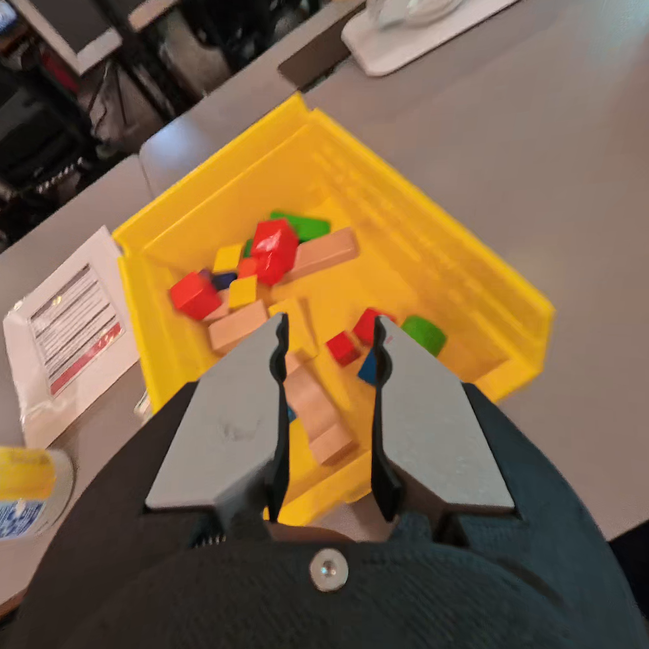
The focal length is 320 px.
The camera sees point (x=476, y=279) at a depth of 0.186 m.
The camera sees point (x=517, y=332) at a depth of 0.173 m.
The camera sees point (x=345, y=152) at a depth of 0.260 m.
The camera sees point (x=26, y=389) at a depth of 0.424 m.
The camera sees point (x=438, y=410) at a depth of 0.082 m.
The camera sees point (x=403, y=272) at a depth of 0.280 m.
